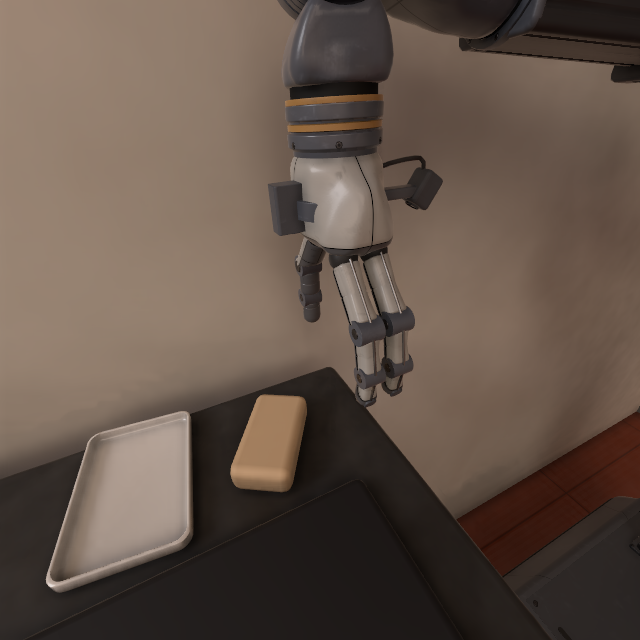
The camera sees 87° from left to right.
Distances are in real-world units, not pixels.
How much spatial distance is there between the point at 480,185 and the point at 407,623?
1.659 feet

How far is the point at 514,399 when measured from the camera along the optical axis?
0.863 metres

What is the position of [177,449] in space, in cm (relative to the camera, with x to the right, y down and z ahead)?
(-13.0, 11.8, 30.8)

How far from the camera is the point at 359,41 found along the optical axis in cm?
16.8

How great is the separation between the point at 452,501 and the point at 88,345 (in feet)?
3.422

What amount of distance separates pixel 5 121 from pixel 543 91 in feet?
1.975

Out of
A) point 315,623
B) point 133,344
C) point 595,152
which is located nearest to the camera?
point 315,623

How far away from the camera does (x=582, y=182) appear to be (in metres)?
0.583

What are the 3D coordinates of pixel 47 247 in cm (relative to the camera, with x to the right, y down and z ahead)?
(-24.6, -6.5, 30.4)

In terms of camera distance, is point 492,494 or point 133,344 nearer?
point 133,344

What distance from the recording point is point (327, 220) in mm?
203

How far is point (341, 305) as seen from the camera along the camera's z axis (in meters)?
0.480

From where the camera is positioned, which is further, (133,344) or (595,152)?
(595,152)

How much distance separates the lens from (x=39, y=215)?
0.291 meters

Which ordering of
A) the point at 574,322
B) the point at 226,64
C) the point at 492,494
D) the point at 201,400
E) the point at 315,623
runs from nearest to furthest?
the point at 315,623, the point at 226,64, the point at 201,400, the point at 574,322, the point at 492,494

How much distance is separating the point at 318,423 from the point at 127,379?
0.235 metres

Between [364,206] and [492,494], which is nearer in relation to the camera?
[364,206]

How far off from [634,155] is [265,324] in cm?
72.9

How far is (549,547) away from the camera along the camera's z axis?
827 mm

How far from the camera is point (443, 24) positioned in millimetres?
188

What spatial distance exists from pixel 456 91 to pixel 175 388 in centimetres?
50.1

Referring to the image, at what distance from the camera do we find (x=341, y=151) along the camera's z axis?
0.193 metres

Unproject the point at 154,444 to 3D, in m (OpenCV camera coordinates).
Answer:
(-0.154, 0.116, 0.314)
